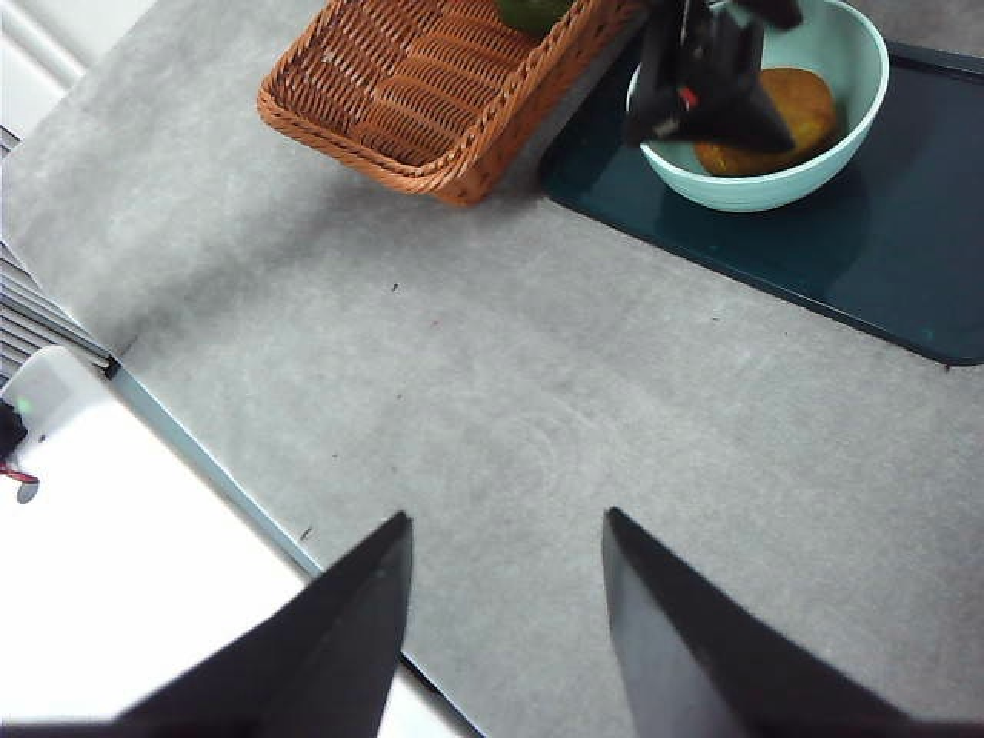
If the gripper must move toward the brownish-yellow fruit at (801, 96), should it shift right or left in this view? right
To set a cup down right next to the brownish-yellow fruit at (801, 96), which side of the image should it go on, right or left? right
